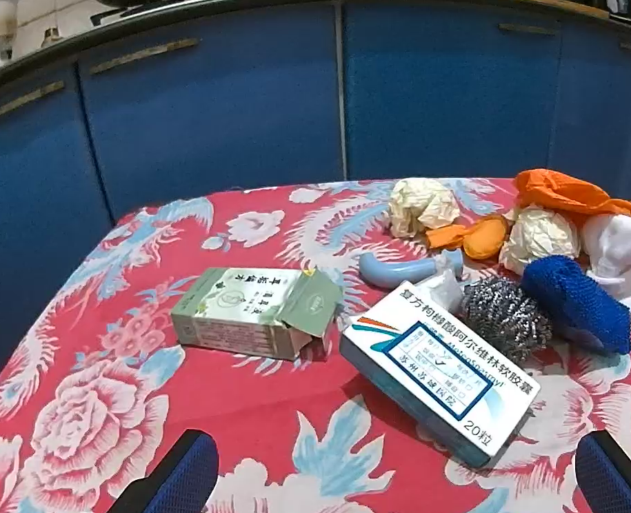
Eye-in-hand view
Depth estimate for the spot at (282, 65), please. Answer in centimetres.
I'd say 58.6 cm.
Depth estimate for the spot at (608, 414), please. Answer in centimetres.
I'd say 16.9 cm.
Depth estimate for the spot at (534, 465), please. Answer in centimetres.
I'd say 15.9 cm.
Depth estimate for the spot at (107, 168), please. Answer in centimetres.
I'd say 56.8 cm.
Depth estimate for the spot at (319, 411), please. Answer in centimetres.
I'd say 21.2 cm.
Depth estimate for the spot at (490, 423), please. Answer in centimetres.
I'd say 16.3 cm.
